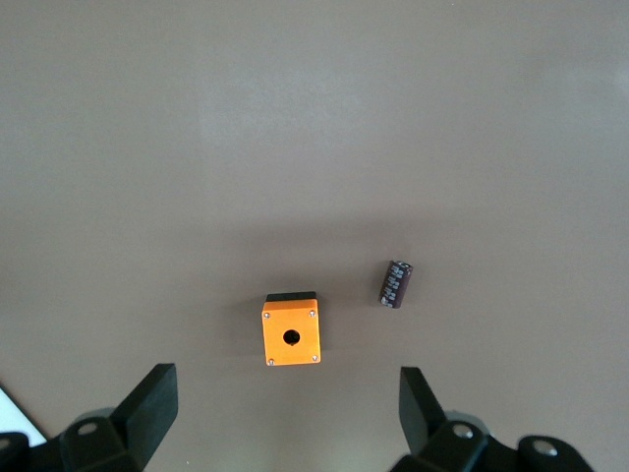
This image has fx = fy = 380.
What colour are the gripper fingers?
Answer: Black
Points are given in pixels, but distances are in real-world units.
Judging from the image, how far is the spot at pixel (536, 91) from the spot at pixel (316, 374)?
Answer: ~497 millimeters
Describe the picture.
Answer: A boxy item with a round hole and a small dark cylinder lie on a plain surface, with two gripper fingers at the bottom edge.
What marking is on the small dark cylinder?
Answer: It has pale printed lettering on its dark side.
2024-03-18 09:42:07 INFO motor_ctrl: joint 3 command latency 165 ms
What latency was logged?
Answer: The logged command latency was 165 ms.
